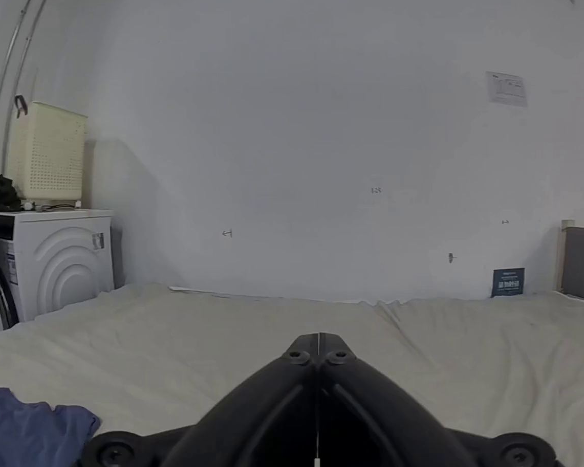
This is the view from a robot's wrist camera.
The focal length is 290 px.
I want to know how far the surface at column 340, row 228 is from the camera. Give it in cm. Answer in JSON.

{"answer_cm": 119.4}

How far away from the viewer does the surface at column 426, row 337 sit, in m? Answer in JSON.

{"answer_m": 0.746}

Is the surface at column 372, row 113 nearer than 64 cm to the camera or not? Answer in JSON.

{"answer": false}

